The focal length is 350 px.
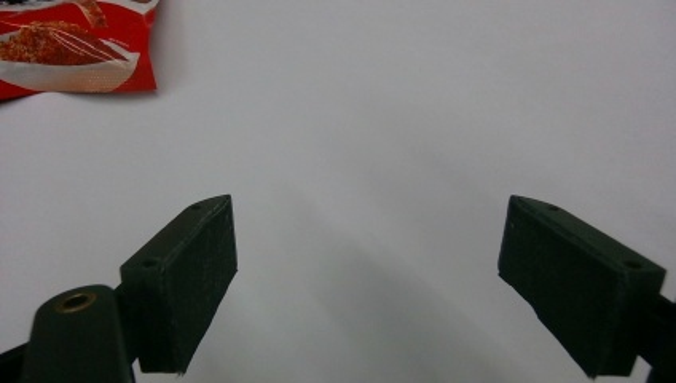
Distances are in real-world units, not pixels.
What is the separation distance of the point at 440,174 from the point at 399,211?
3.0cm

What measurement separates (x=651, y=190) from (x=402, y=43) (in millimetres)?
155

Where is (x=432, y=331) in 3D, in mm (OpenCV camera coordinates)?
(36, 53, 131)

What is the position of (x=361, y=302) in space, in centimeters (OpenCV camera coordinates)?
(0.9, 4.3, 13.5)

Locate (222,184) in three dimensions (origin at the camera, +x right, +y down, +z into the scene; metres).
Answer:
(-0.053, -0.003, 0.159)

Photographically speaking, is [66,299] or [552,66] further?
[552,66]

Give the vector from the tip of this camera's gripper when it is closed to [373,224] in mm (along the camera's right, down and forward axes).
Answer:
(7, 8, 40)

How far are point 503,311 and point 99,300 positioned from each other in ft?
0.438

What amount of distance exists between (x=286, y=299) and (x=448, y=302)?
6.4 cm

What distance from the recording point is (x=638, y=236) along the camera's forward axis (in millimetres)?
156

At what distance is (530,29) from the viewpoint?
23.5cm

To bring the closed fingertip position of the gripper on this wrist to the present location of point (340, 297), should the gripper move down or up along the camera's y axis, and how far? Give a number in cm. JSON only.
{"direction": "down", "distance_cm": 3.5}

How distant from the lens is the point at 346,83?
0.650 ft

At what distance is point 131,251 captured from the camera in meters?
0.141

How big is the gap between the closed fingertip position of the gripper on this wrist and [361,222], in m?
0.041

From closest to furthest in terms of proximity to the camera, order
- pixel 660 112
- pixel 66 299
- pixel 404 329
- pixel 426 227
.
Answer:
pixel 66 299
pixel 404 329
pixel 426 227
pixel 660 112

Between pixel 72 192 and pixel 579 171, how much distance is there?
241 mm

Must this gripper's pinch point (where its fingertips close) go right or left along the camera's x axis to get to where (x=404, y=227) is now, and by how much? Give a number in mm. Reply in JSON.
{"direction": "right", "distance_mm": 21}

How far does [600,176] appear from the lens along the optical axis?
17.2 centimetres

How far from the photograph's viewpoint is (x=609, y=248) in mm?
69

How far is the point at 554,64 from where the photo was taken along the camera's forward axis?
0.711ft

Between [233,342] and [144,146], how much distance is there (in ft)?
0.345

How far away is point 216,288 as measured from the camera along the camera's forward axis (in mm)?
84

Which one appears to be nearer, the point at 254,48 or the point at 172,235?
the point at 172,235

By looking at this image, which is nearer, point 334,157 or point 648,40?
point 334,157

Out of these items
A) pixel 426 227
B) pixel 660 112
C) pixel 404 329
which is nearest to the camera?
pixel 404 329

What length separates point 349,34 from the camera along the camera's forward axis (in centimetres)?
22.2
